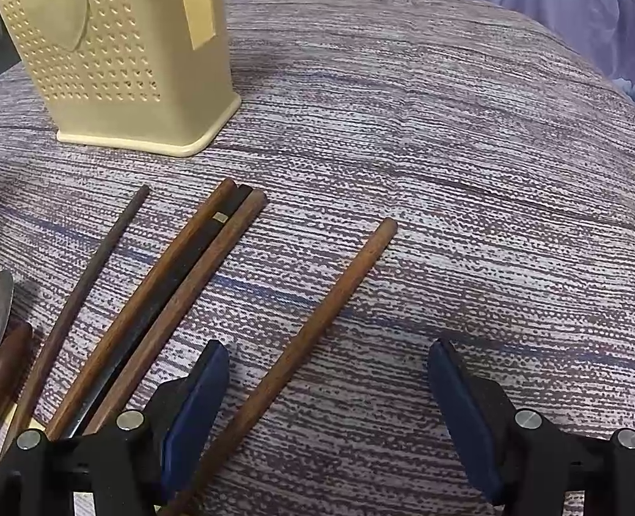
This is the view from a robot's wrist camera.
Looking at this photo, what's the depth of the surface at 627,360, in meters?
0.109 metres

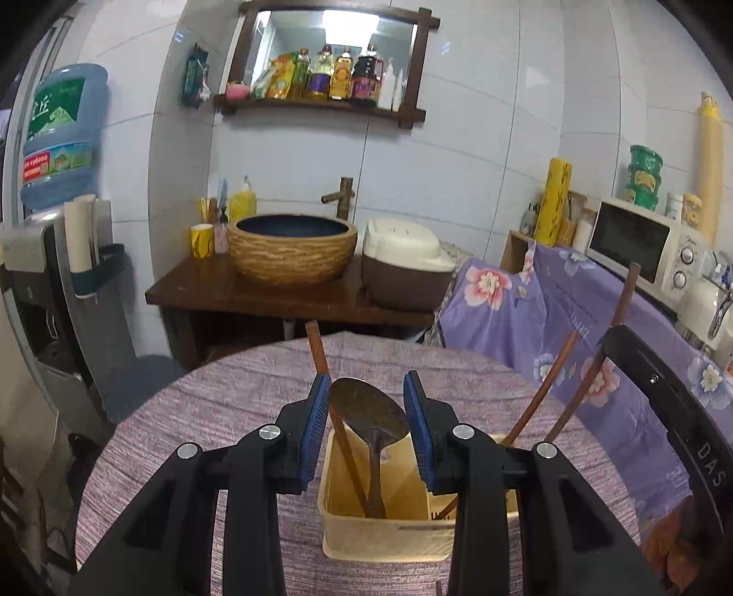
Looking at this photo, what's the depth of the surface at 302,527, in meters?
0.220 metres

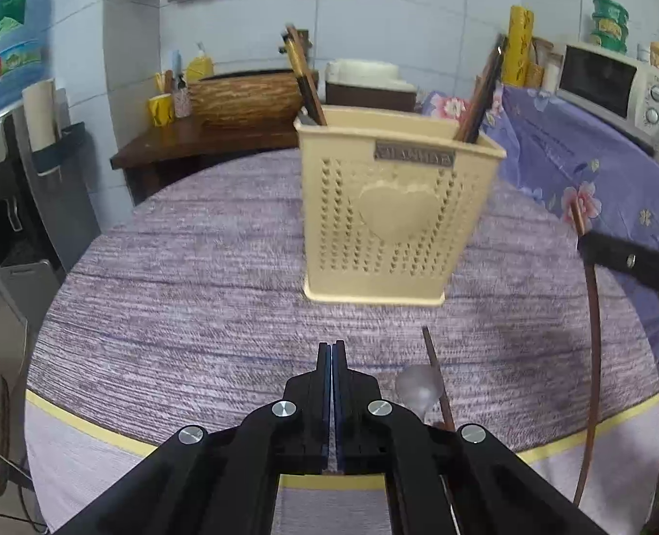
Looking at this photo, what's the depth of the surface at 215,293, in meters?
0.267 metres

